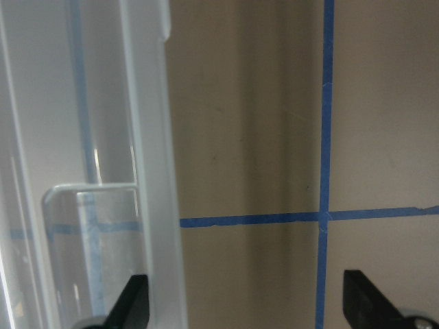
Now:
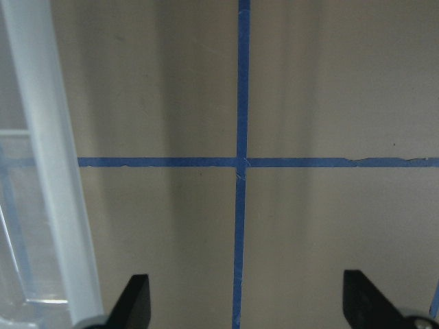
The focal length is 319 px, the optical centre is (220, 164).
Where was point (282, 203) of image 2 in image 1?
[361, 253]
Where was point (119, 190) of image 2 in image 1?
[206, 249]
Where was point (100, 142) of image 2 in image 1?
[192, 204]
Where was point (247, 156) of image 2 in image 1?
[329, 210]
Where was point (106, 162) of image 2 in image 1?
[196, 222]
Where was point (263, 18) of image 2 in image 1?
[343, 89]
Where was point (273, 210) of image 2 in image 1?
[352, 261]
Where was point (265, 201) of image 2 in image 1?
[345, 252]
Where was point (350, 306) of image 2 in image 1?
on the gripper
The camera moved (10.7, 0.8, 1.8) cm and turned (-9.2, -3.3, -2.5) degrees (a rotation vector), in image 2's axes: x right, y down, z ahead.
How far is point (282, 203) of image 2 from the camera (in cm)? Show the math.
Same point in image 1: (361, 253)
Lens distortion: small
Corrected for the turn = (361, 253) rotated by (9.2, 3.3, 2.5) degrees = (376, 208)
Parallax in x = 376 - 282 = 94 px
Pixels from centre = 376 - 220 = 156 px
Depth = (focal length * move right - pixels from centre * move ahead) / parallax = (319 * 10.7 - 156 * 1.8) / 94 = (3413.3 - 280.8) / 94 = 3132.5 / 94 = 33.3 cm
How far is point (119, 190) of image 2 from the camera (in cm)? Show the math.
Same point in image 1: (206, 249)
Lens distortion: small
Corrected for the turn = (206, 249) rotated by (9.2, 3.3, 2.5) degrees = (222, 196)
Parallax in x = 222 - 119 = 103 px
Pixels from centre = 222 - 220 = 2 px
Depth = (focal length * move right - pixels from centre * move ahead) / parallax = (319 * 10.7 - 2 * 1.8) / 103 = (3413.3 - 3.6) / 103 = 3409.7 / 103 = 33.1 cm
